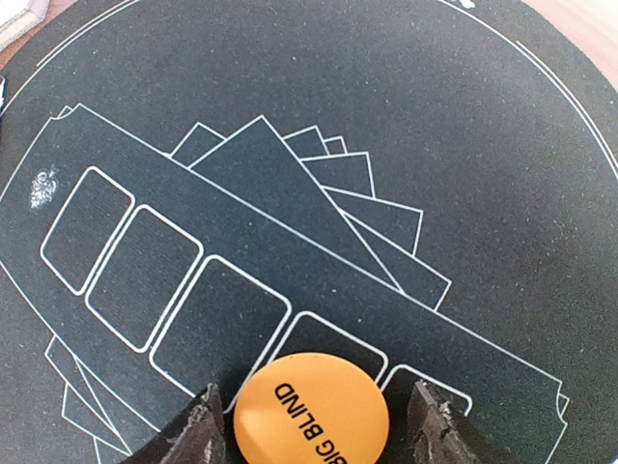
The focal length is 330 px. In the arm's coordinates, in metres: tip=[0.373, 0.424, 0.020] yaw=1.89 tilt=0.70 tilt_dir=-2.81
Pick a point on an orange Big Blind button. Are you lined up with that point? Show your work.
Orange Big Blind button: at (310, 408)
Where the gripper would land if lowered vertically: (318, 405)
Error right in the picture ≈ -0.003 m
Error up in the picture ≈ 0.001 m
Picture right, in the arm's axes = (cos(yaw), sin(yaw)) = (cos(1.89), sin(1.89)) = (-0.314, 0.949)
Picture up, in the arm's axes = (-sin(yaw), cos(yaw)) = (-0.949, -0.314)
Move = error right * picture right + error up * picture up = -0.003 * (-0.314, 0.949) + 0.001 * (-0.949, -0.314) = (0.000, -0.003) m
Target = tip + move = (0.373, 0.424) + (0.000, -0.003) = (0.373, 0.421) m
Distance to move = sqrt(0.000^2 + (-0.003)^2) = 0.003 m
Lined up (within 0.02 m)? 0.003 < 0.02, so yes
